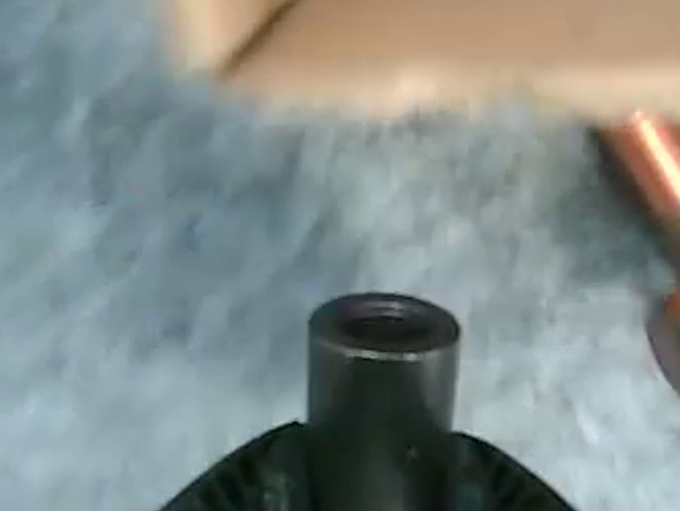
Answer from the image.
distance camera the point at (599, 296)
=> It's about 135mm away.
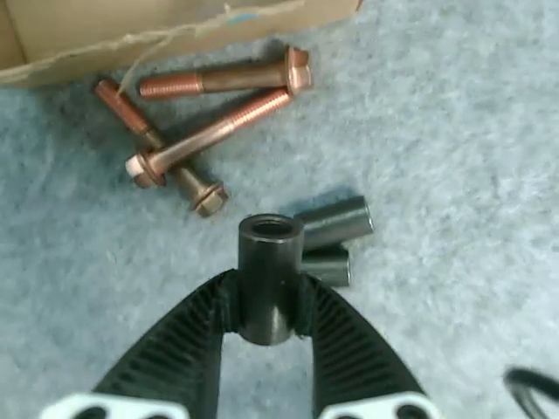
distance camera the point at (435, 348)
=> It's about 200mm away.
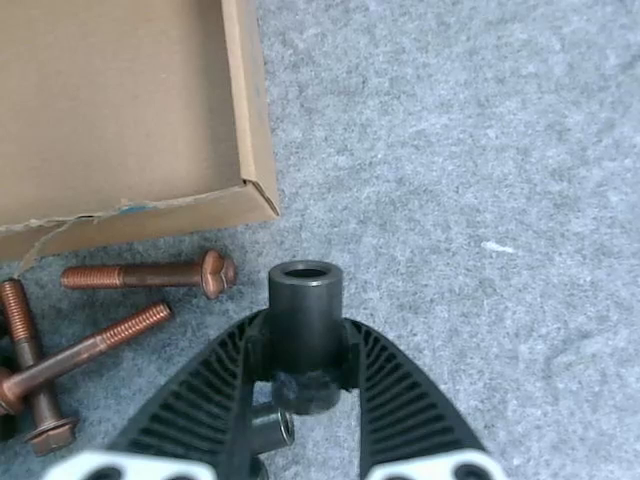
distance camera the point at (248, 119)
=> It's about 152mm away.
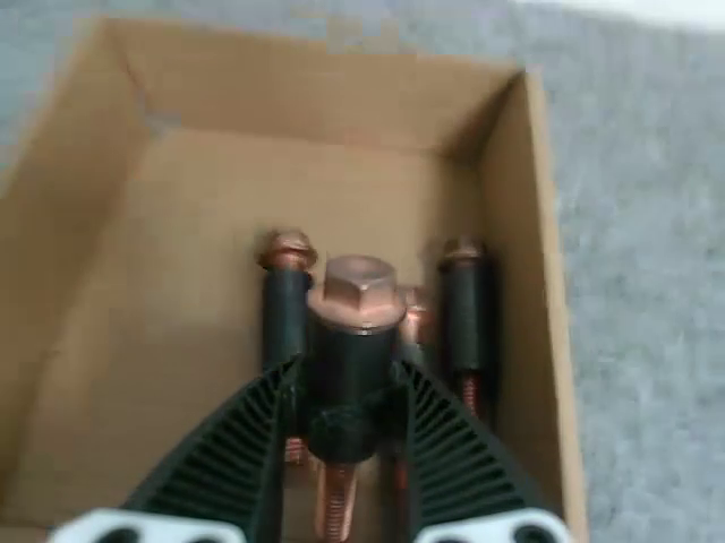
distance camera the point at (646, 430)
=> It's about 172mm away.
